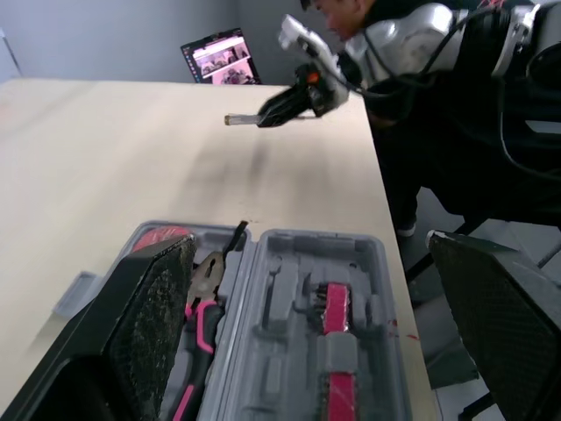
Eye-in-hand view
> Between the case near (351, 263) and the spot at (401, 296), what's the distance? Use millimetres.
51 millimetres
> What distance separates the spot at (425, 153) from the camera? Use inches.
33.1 inches
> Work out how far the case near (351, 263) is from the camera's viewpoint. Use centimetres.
31.1 centimetres
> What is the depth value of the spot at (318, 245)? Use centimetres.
32.5 centimetres
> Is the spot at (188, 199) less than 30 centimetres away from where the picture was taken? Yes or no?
No
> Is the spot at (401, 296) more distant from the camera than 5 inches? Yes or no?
Yes
